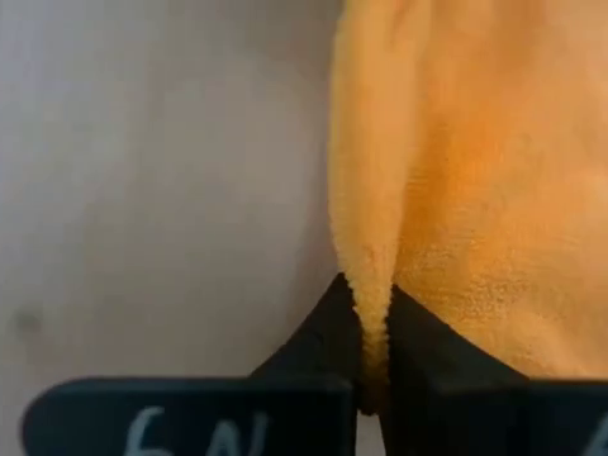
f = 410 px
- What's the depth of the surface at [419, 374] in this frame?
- 6.4 cm
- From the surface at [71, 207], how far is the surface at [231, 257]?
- 4.3 cm
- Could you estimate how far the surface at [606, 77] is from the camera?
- 11.8 cm
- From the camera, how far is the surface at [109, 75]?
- 11.4 cm
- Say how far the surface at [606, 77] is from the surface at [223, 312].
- 13.0 cm
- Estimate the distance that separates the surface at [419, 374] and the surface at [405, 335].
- 1.1 cm
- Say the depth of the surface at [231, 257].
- 11.1 cm
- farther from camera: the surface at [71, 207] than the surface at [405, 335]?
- Yes
